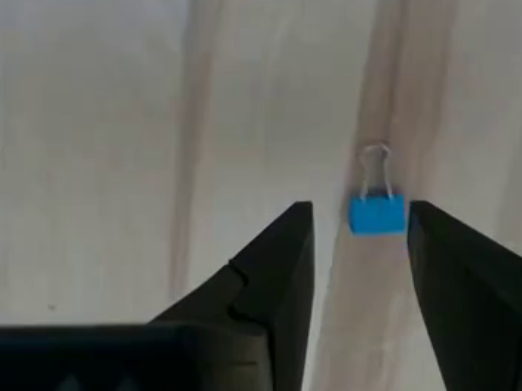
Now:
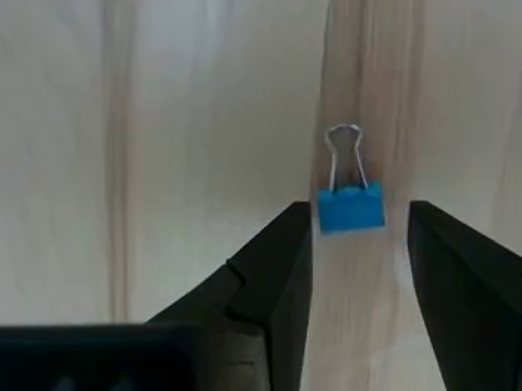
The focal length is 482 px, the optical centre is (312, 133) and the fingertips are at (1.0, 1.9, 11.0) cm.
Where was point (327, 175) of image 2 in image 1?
[359, 186]
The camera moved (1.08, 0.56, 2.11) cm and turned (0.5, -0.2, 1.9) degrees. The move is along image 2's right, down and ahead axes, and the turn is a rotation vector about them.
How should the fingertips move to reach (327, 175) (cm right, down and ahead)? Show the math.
Match in image 1: (359, 186)
Lens distortion: small
Corrected for the turn = (359, 186) rotated by (-0.5, 0.2, -1.9) degrees = (363, 189)
Disparity in x = 363 - 327 = 36 px
Pixels from centre = 363 - 312 = 51 px
Depth = (focal length * move right - pixels from centre * move ahead) / disparity = (482 * 1.08 - 51 * 2.11) / 36 = (520.56 - 107.61) / 36 = 412.95 / 36 = 11.5 cm
Right of the camera = (x - centre x) * depth / focal length = (327 - 312) * 11.5 / 482 = 0.4 cm
Down from the camera = (y - centre y) * depth / focal length = (175 - 133) * 11.5 / 482 = 1.0 cm
From the fingertips = (right, down, depth) - fingertips = (0.4, 1.0, 11.5) - (1.0, 1.9, 11.0) = (-0.6, -0.9, 0.5) cm
Is that point where the fingertips would close? maybe
